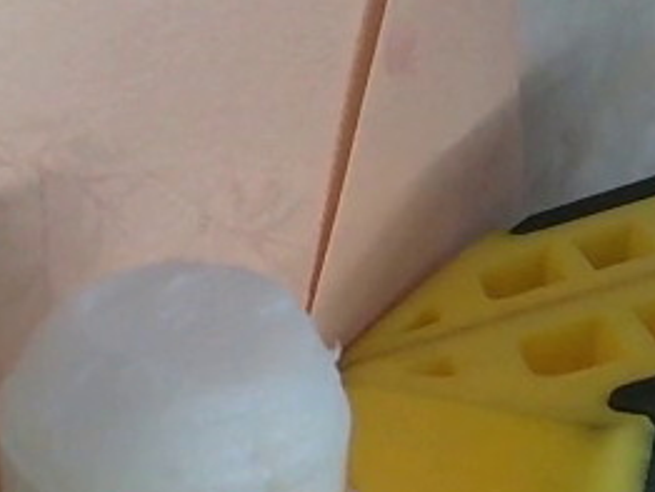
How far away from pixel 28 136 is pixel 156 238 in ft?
0.063

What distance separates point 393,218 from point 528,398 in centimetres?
3.3

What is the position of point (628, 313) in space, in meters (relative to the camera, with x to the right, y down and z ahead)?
(0.033, 0.007, 0.119)

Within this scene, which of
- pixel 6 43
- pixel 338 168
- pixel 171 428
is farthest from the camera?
pixel 338 168

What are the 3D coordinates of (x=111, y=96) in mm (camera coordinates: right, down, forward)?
(-21, -14, 92)

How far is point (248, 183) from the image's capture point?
0.357 feet

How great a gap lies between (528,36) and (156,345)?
11.3cm

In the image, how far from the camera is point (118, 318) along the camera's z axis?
6.2cm

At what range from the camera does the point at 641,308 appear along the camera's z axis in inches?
4.68

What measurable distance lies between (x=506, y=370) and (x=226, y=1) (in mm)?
52

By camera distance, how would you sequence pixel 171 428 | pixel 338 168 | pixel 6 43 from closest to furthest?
pixel 171 428
pixel 6 43
pixel 338 168

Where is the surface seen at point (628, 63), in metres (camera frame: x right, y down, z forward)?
(0.055, -0.034, 0.193)

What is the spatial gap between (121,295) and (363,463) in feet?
0.224

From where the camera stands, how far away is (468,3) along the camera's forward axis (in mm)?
141

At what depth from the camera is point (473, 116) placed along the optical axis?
0.479 ft

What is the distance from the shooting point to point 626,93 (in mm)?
194

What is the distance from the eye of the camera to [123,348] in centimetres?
6.0

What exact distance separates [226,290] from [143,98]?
0.036 m

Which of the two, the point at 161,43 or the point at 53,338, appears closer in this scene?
the point at 53,338

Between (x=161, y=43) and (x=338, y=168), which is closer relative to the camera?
(x=161, y=43)

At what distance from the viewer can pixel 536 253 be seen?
0.139m

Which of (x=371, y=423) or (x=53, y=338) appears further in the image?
(x=371, y=423)

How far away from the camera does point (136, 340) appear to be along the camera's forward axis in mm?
60
